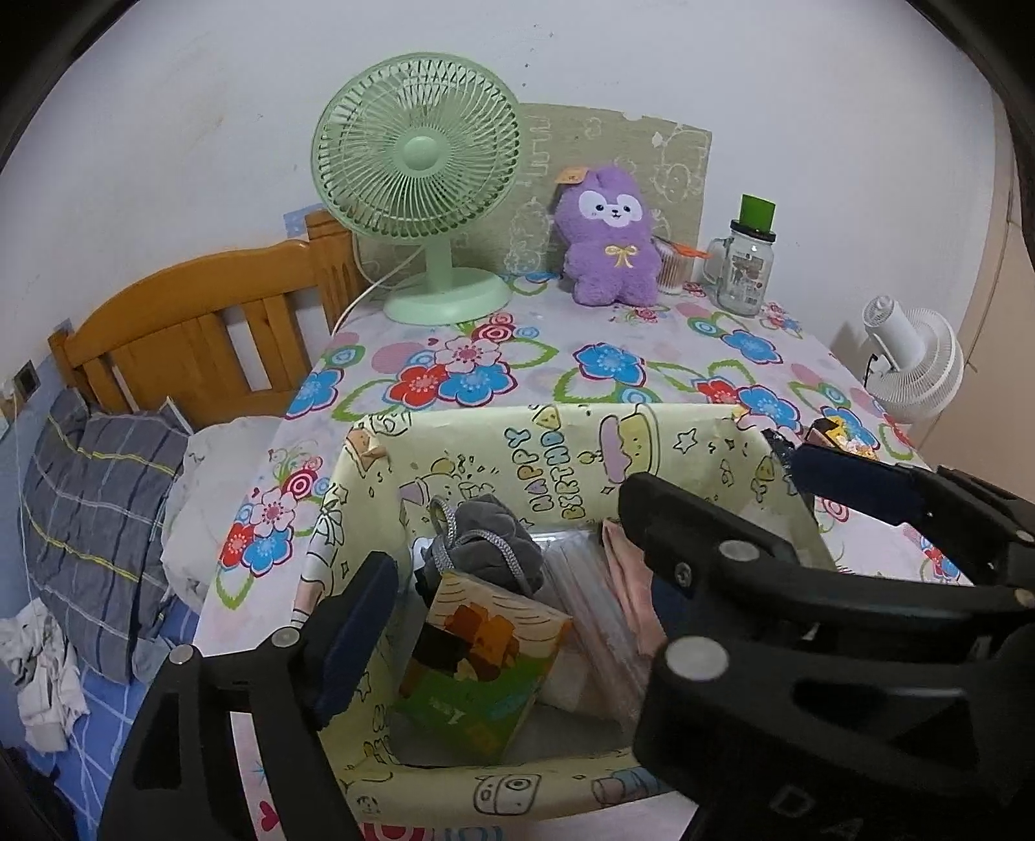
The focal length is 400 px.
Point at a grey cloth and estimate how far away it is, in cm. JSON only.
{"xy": [483, 538], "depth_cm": 17.6}
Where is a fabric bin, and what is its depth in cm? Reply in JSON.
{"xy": [558, 465], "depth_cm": 19.2}
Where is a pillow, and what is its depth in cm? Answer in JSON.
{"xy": [224, 457], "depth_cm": 41.8}
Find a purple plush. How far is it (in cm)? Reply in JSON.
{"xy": [612, 261], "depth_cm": 46.4}
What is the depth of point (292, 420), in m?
0.33
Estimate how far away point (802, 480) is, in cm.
12.6
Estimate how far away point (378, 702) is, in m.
0.13
